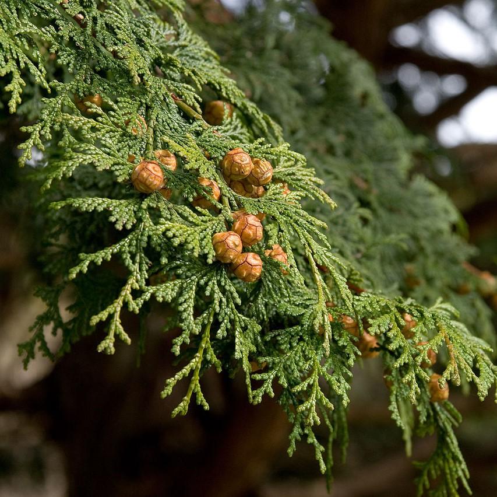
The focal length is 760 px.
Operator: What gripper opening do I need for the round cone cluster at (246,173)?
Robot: Looks like 1.7 centimetres.
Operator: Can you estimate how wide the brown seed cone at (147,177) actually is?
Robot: My estimate is 1.0 centimetres.
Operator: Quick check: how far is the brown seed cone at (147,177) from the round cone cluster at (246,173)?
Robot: Looks like 3.2 centimetres.
